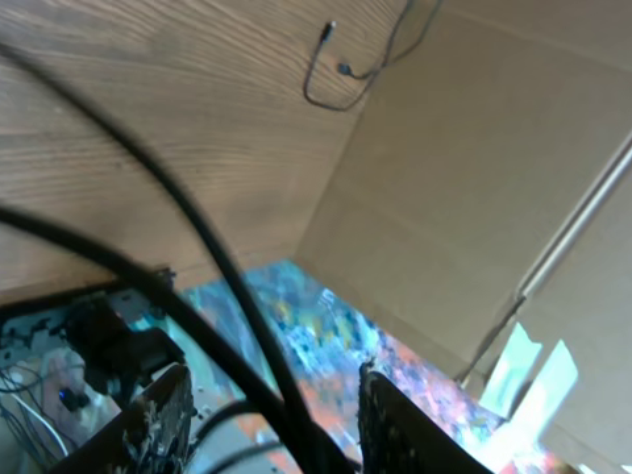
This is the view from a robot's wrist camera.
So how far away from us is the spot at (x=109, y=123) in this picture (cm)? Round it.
43

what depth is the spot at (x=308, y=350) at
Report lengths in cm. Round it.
105

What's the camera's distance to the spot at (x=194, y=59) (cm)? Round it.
48

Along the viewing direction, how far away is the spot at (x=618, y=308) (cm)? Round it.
73

